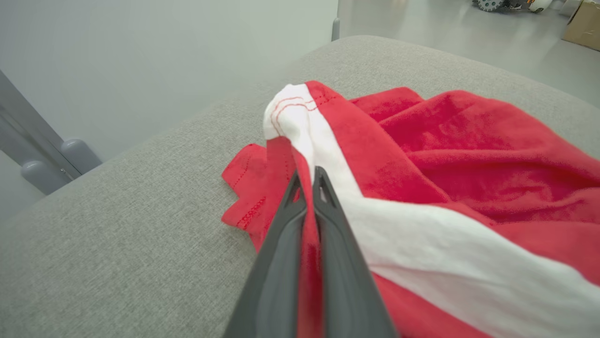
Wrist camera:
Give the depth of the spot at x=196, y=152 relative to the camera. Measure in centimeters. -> Looks like 21.8 centimeters.
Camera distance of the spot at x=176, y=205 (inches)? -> I'd estimate 6.8 inches.
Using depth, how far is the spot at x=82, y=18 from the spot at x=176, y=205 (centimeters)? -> Roughly 42.4 centimeters.
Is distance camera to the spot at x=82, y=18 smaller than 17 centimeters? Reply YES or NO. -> NO.
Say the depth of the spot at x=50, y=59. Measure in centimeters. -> The depth is 35.3 centimeters.
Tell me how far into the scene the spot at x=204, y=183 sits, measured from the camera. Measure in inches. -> It's 7.4 inches away.
